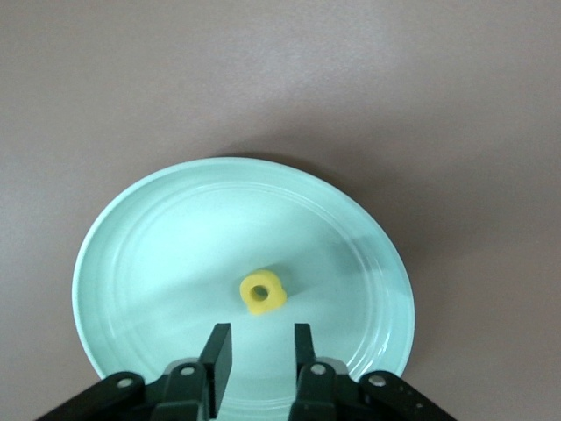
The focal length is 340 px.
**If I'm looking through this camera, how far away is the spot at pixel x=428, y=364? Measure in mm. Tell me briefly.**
223 millimeters or so.

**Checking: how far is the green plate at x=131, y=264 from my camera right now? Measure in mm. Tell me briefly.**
Close to 205 millimeters.

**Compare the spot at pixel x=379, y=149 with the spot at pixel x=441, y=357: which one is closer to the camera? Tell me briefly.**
The nearer one is the spot at pixel x=379, y=149.

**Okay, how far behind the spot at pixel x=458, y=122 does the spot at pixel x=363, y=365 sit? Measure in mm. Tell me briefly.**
The spot at pixel x=363, y=365 is 31 millimeters farther back.

